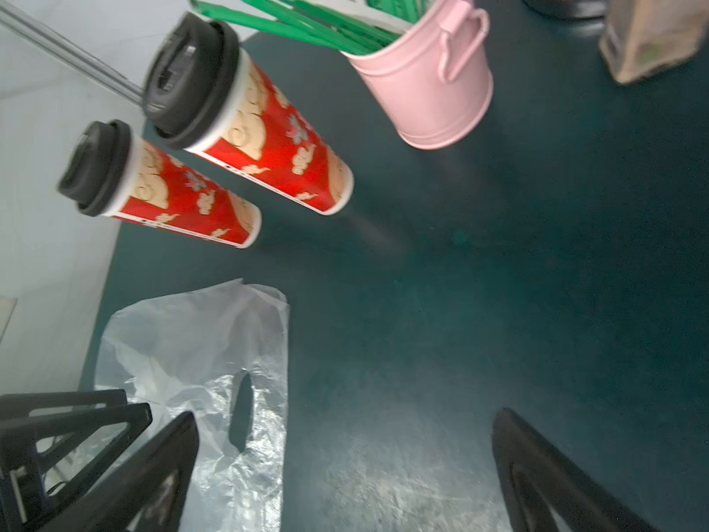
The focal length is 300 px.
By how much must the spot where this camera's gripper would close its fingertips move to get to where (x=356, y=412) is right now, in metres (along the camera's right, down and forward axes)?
(0.006, 0.074, 0.176)

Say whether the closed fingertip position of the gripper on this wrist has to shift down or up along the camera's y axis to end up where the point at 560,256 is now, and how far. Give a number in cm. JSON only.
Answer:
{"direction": "up", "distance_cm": 5.6}

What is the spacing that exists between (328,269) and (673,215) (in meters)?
0.263

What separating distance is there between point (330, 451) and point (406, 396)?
0.296 ft

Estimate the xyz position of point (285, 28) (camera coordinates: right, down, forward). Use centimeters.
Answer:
(-4.6, -14.5, 19.0)

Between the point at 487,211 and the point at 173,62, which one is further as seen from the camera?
the point at 487,211

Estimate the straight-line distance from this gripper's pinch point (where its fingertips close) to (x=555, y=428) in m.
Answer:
0.179

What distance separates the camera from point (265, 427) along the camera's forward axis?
0.320 metres

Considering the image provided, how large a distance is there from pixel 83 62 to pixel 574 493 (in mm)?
930

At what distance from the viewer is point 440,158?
287 mm

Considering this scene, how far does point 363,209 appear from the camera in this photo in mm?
319

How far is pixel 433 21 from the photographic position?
18.8cm

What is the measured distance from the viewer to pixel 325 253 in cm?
33.2

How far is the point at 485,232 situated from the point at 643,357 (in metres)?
0.119

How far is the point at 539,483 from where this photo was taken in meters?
0.076

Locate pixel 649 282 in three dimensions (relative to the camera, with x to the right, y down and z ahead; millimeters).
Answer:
(183, 9, 196)

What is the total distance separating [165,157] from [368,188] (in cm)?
20.8

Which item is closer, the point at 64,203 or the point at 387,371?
the point at 387,371

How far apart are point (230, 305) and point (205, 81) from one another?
10.86 inches

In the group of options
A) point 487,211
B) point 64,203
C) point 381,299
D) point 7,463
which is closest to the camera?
point 7,463

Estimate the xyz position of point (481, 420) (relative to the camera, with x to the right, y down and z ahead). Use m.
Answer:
(0.091, 0.104, 0.224)

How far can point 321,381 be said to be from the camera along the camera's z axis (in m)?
0.297

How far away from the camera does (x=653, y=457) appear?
179 mm

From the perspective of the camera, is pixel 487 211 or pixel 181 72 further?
pixel 487 211

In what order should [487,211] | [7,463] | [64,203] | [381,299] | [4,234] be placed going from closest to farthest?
[7,463] → [487,211] → [381,299] → [4,234] → [64,203]

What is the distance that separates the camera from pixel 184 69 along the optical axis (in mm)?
184

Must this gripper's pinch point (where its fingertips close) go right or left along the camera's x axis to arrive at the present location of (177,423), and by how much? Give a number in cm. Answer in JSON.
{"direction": "left", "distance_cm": 5.0}
